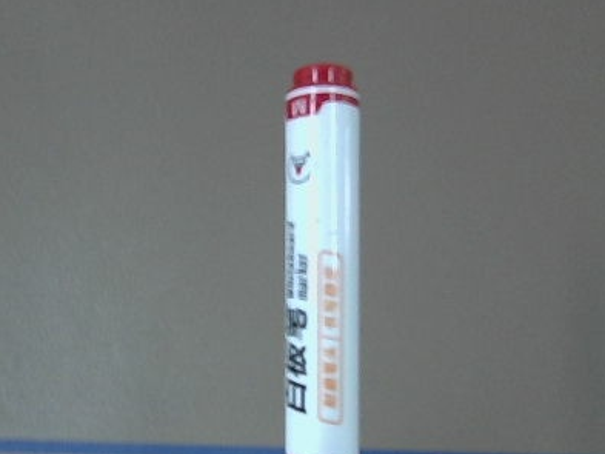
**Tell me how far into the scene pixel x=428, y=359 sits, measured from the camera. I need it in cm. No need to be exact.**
Close to 36 centimetres.

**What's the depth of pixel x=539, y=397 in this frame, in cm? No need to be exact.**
Estimated at 36 centimetres.

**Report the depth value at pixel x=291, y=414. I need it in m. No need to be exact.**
The depth is 0.13 metres.

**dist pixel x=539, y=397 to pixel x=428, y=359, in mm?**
approx 59 millimetres

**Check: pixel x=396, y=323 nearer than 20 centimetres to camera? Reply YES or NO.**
NO.

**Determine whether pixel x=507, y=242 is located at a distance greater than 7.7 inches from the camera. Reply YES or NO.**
YES.

